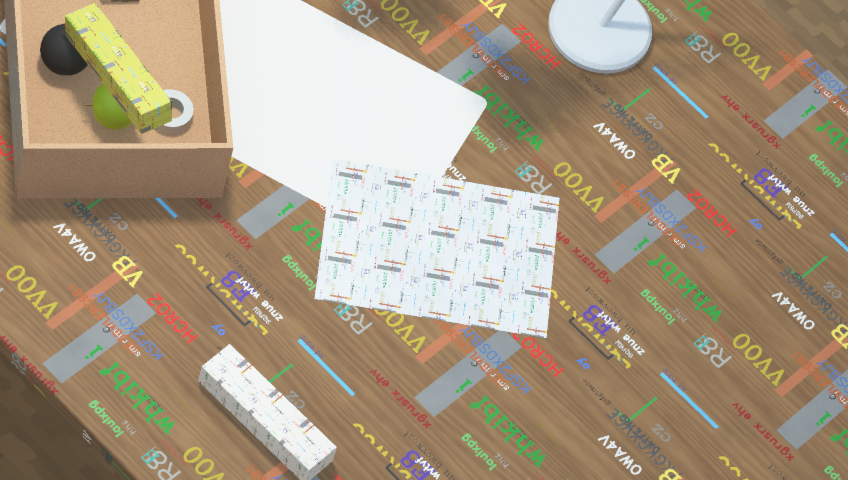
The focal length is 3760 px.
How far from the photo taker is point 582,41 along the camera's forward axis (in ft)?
16.275

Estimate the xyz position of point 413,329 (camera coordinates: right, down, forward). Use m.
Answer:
(-0.013, 0.112, 4.717)

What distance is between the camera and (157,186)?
4.725 m

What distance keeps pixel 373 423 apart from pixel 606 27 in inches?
26.84

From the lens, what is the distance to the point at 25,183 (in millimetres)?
4685

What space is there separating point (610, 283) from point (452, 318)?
21.7 centimetres

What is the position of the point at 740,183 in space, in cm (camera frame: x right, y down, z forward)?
(41.3, -7.4, 491.1)

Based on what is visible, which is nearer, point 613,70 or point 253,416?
point 253,416

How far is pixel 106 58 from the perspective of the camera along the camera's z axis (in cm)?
469.4

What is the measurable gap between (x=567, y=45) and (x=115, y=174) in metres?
0.655

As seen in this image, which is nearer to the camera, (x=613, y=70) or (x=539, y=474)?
(x=539, y=474)

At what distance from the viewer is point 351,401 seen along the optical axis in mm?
4650

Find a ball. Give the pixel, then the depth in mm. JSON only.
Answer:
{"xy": [60, 53], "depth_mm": 4764}

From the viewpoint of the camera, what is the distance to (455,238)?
479.4cm

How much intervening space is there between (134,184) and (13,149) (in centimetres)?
16.4

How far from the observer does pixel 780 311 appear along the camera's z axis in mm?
4822

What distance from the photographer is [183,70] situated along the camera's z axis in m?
4.850
